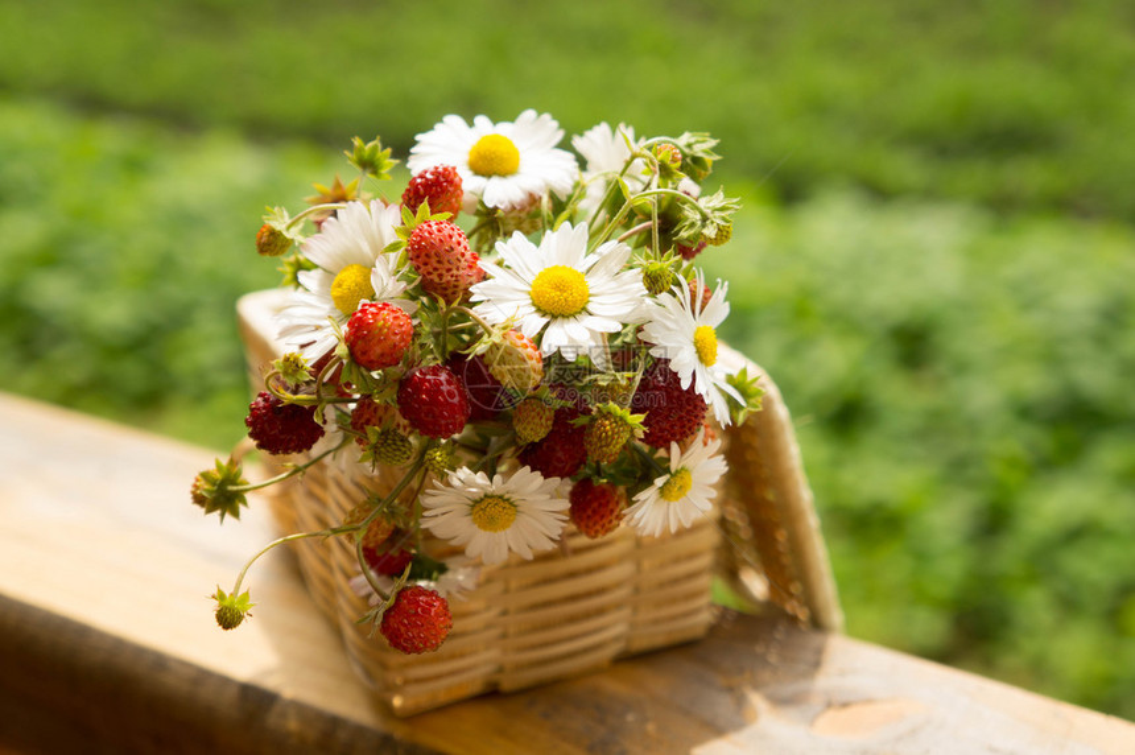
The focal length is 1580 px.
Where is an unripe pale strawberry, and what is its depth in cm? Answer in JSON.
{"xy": [444, 259], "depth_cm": 34.8}
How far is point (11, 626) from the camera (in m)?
0.483
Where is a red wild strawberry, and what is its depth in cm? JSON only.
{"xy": [667, 407], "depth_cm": 36.6}
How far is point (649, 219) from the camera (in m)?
0.379
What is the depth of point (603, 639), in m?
0.449
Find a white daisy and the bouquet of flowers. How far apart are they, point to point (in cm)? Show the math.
White daisy: pixel (561, 291), depth ~ 35.2 cm
Bouquet of flowers: pixel (496, 355), depth ~ 34.8 cm
Gap in the image plane ~ 2.0 cm
Depth gap = 35.2 - 34.8 = 0.4 cm
Distance = sqrt(gap in the image plane**2 + depth gap**2) = sqrt(2.0**2 + 0.4**2) = 2.0 cm
